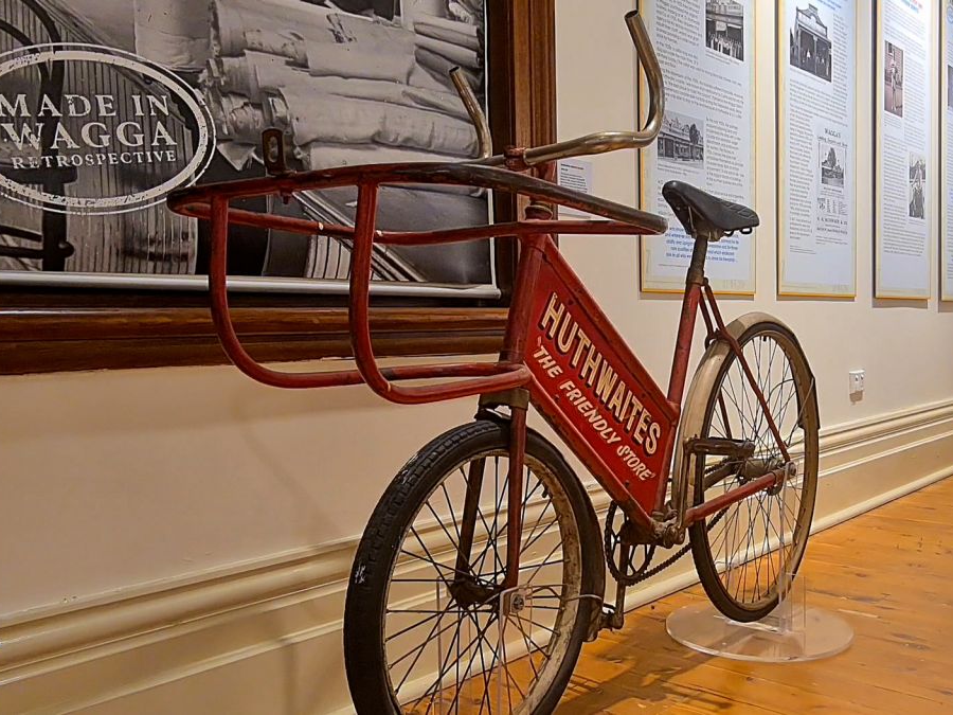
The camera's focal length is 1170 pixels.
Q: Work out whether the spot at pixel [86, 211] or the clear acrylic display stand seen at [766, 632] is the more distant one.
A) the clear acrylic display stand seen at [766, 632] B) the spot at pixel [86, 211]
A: A
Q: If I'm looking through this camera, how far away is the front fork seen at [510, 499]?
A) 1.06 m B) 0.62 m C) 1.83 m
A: C
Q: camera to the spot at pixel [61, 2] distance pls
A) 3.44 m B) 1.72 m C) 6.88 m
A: B
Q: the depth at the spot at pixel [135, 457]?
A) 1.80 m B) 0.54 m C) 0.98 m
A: A
